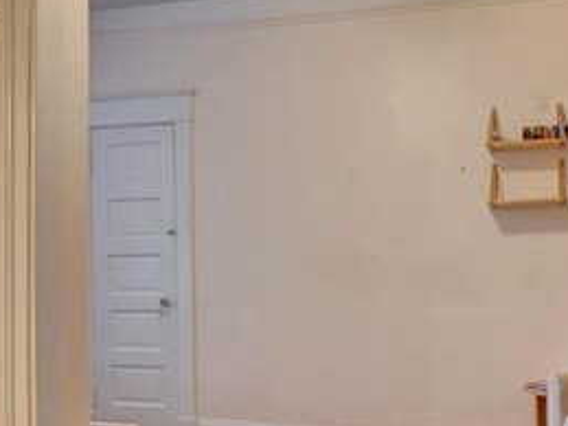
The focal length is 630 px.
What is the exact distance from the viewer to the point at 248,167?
149 inches

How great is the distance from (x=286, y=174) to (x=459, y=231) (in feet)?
3.43

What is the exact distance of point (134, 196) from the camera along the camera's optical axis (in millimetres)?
4062

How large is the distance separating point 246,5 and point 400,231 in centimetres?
159

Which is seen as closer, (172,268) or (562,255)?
(562,255)

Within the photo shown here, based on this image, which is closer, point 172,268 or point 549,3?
point 549,3

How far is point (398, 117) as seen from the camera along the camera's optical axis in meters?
3.48

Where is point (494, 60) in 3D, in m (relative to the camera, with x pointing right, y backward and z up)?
(1.13, -3.29, 0.80)

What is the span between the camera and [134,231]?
4053mm

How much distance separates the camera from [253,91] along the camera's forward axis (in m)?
3.82

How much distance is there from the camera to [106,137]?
4164 mm

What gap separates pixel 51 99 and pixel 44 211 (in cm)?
32

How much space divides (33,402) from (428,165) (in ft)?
7.48

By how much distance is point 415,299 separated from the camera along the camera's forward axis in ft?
11.0

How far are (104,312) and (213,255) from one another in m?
0.80

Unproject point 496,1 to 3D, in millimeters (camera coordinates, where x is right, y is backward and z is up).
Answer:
(1133, -3304, 1107)

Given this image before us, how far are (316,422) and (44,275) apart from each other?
2.09 meters

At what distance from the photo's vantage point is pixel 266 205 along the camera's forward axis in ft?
12.2

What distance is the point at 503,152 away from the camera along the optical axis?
3.22m

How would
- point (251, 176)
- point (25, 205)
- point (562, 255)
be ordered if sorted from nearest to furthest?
point (25, 205) < point (562, 255) < point (251, 176)

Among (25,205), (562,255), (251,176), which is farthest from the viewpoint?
(251,176)

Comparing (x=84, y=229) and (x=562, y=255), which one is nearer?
(x=84, y=229)

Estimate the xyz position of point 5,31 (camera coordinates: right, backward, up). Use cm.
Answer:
(-73, -193, 48)
